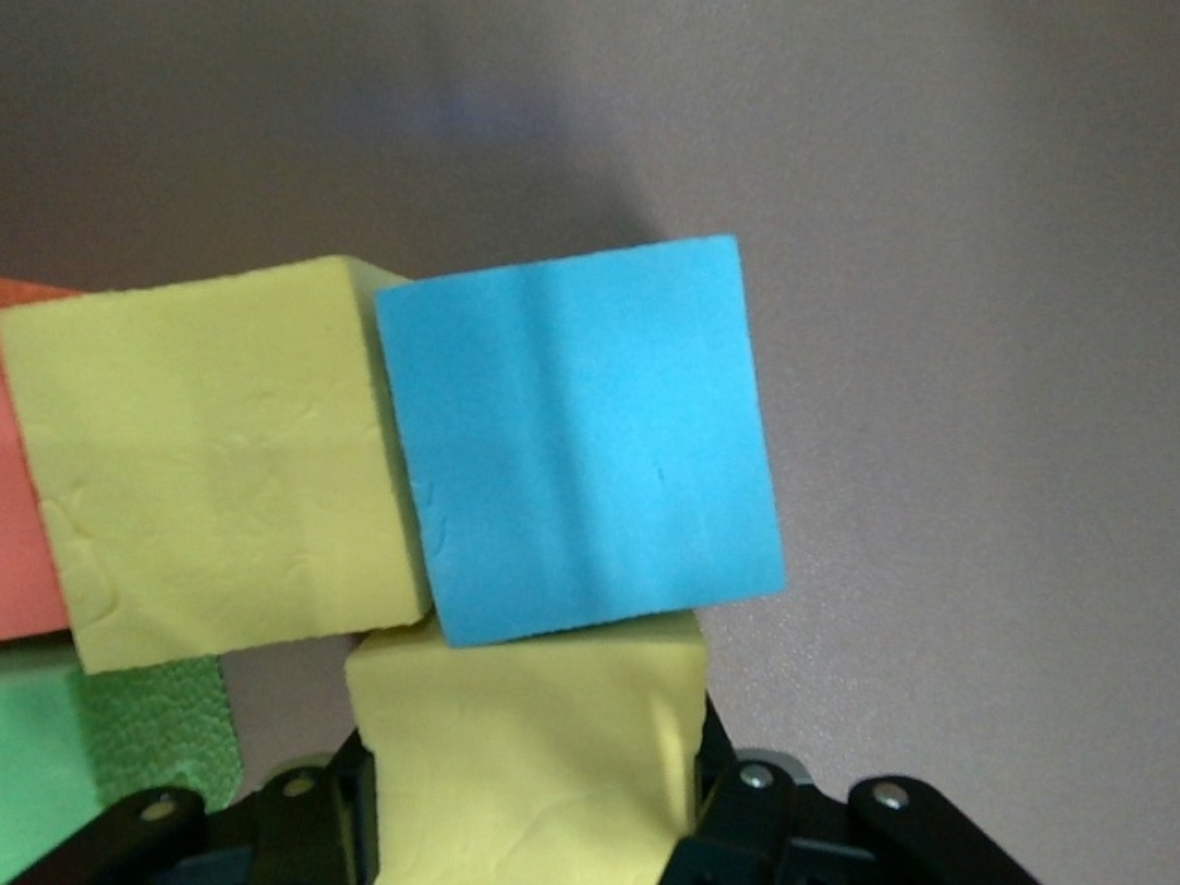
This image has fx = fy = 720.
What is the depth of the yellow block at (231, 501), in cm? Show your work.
Physical size ≈ 6.0 cm
Opposite edges: (197, 282), (254, 644)
Apparent size = sqrt((254 - 197)^2 + (644 - 282)^2) = 366 px
Depth = focal length * physical size / apparent size = 720 * 6.0 / 366 = 11.8 cm
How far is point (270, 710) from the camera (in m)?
0.18
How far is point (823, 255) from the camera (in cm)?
17.4
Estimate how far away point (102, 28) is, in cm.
16.6
